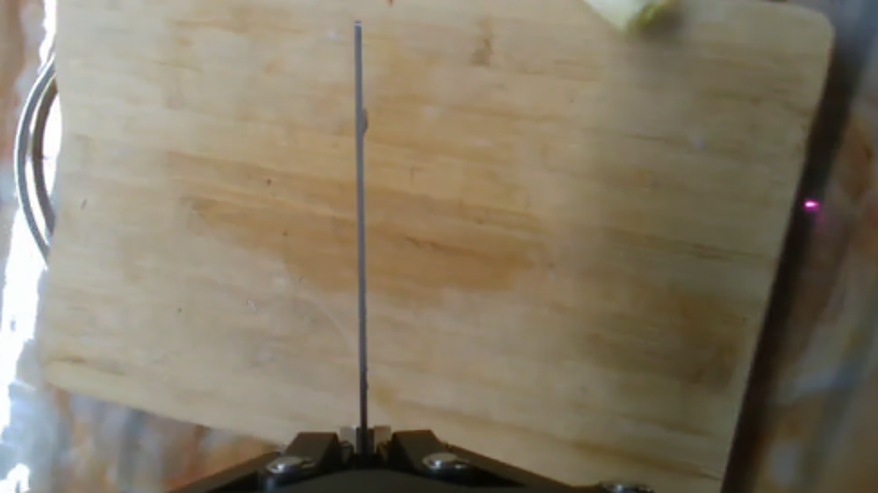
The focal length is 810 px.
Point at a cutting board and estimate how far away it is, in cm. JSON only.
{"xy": [585, 150], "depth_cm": 33.8}
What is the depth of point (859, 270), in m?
0.339
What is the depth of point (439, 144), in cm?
35.2
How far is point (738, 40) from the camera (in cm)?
31.6
